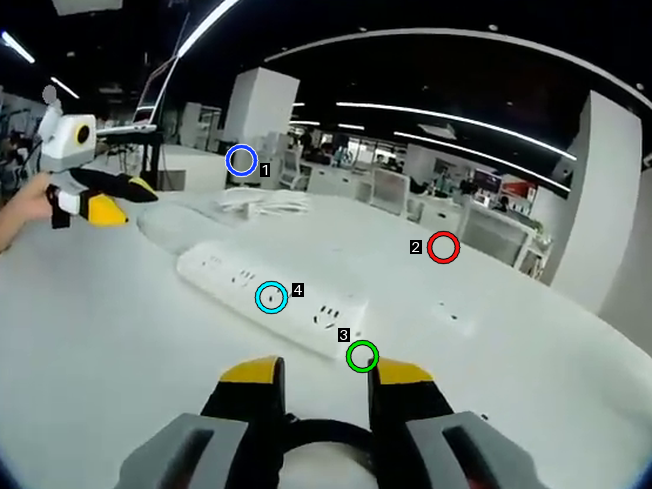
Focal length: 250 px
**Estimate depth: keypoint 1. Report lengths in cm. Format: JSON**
{"estimate_cm": 434.8}

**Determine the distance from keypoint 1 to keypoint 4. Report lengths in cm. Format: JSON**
{"estimate_cm": 470.9}

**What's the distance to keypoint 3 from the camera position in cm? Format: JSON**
{"estimate_cm": 20.9}

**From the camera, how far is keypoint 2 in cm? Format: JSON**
{"estimate_cm": 67.8}

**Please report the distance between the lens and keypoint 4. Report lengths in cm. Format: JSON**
{"estimate_cm": 22.4}

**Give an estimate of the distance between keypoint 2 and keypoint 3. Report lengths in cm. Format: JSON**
{"estimate_cm": 57.3}

